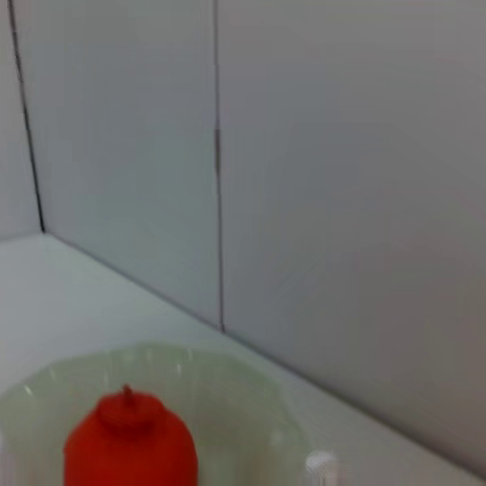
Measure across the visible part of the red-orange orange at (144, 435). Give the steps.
True span ≈ 7.8 cm
Opposite edges: (69, 435), (190, 435)
Span in pixels = 190 - 69 = 121 px
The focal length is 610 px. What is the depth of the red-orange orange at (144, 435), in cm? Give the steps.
Distance = focal length · true span / span in pixels = 610 · 7.8 / 121 = 39.3 cm
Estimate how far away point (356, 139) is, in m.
0.42
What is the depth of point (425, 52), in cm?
36.4
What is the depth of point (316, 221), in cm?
46.9
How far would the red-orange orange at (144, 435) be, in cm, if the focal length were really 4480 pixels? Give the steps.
Distance = focal length · true span / span in pixels = 4480 · 7.8 / 121 = 288.8 cm
